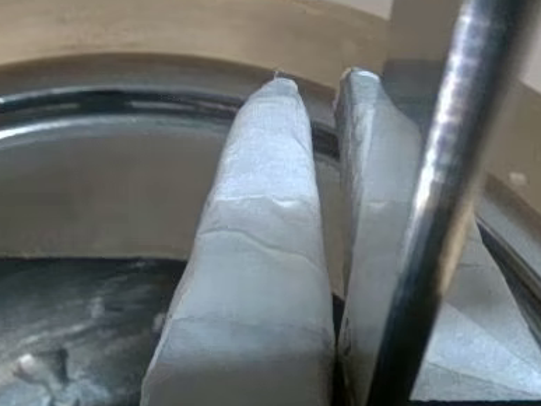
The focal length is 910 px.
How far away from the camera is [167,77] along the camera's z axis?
0.747ft

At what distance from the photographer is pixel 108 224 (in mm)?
209

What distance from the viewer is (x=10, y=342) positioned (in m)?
0.192

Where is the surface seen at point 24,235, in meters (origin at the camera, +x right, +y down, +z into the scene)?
(-0.056, 0.007, 0.206)

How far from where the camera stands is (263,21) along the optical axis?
0.238 metres

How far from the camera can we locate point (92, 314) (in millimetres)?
197

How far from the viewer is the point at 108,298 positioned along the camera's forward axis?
0.199m

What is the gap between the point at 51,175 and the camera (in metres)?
0.215

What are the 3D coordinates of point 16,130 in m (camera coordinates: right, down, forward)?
(-0.062, -0.018, 0.219)

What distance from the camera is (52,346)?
193mm

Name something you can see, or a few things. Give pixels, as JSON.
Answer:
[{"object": "bronze-grey ring", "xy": [129, 17]}, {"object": "thin ladle handle", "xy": [477, 51]}]
